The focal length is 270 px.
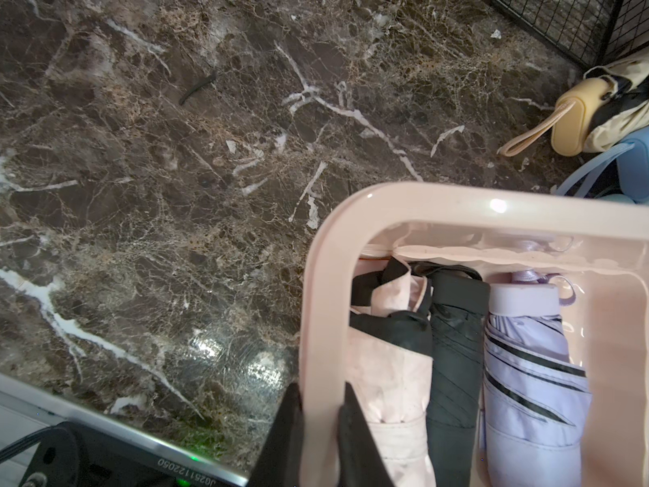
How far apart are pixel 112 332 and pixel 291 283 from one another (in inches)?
5.43

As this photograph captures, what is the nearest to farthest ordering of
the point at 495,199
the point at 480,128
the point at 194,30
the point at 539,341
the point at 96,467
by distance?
1. the point at 495,199
2. the point at 539,341
3. the point at 96,467
4. the point at 194,30
5. the point at 480,128

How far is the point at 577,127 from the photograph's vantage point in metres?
0.225

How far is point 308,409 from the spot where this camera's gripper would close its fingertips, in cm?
1.8

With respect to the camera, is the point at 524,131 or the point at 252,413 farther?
the point at 524,131

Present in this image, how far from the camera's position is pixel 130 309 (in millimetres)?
205

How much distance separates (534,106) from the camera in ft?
0.840

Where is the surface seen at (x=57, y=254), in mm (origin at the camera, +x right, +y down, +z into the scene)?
(-199, 8, 199)

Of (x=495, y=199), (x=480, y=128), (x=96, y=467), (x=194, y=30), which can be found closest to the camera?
(x=495, y=199)

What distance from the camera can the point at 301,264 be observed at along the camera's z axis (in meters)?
0.223

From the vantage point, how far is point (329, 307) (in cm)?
8.1

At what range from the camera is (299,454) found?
7.0cm

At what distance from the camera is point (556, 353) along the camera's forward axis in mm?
161

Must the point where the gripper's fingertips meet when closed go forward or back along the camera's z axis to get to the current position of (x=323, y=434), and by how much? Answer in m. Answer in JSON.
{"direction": "back", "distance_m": 0.017}

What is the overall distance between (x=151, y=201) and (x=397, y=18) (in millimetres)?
254

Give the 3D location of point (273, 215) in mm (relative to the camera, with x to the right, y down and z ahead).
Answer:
(-42, -21, 221)

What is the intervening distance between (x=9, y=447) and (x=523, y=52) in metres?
0.505

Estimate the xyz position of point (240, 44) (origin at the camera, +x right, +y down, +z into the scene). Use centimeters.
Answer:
(-6.9, -15.3, 22.3)

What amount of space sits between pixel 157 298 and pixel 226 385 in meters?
0.083

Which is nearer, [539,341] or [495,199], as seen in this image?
[495,199]

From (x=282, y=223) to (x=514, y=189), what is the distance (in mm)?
212

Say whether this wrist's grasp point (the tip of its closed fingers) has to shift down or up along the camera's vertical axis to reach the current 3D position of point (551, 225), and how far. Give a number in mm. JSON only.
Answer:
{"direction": "up", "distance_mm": 56}

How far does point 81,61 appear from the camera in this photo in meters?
0.206

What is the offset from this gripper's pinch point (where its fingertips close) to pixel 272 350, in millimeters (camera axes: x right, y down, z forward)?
(-40, 30, 122)

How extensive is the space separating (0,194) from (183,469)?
0.767 ft

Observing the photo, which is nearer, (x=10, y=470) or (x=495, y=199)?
(x=495, y=199)

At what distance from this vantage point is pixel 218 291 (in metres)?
0.214
